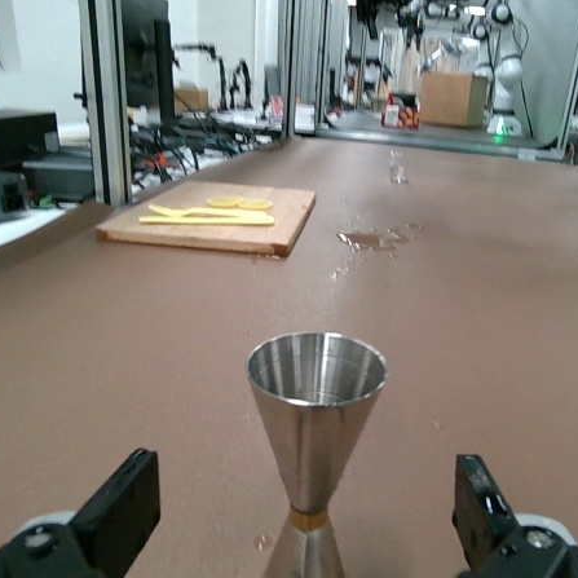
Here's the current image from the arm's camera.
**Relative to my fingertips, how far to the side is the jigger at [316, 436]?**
Probably 0.1 inches right.

